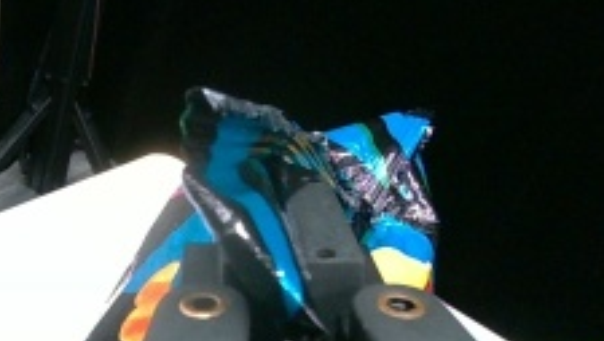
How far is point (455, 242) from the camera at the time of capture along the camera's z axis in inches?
51.80

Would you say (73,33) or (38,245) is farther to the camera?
(73,33)

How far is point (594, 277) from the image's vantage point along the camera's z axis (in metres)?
1.23

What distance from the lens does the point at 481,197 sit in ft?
4.16

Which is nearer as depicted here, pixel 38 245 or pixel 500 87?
pixel 38 245

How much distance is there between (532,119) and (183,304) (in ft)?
3.97

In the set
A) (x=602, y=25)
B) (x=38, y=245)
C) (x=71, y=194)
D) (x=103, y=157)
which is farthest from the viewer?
(x=103, y=157)

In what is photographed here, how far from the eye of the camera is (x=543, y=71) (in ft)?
3.80

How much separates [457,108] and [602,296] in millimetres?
459

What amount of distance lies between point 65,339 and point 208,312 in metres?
0.32

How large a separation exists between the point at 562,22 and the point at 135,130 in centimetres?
103.8

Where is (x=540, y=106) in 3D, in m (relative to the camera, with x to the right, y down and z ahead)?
(0.443, -0.122, 1.178)

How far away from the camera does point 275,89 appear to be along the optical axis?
1385 mm

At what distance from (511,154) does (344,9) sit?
44.8 centimetres

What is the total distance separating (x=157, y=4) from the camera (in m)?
1.44

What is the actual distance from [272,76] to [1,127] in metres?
0.69

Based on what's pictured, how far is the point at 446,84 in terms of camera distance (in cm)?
123.3

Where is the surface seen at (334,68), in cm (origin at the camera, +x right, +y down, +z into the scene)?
(6.6, -22.5, 131.4)

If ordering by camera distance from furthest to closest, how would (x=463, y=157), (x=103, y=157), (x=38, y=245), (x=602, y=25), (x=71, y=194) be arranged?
1. (x=103, y=157)
2. (x=463, y=157)
3. (x=602, y=25)
4. (x=71, y=194)
5. (x=38, y=245)

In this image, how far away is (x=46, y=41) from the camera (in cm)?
134.1

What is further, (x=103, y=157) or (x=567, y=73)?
(x=103, y=157)

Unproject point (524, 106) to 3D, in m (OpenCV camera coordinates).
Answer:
(0.418, -0.123, 1.189)

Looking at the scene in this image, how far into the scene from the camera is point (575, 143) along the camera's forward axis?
3.854 ft
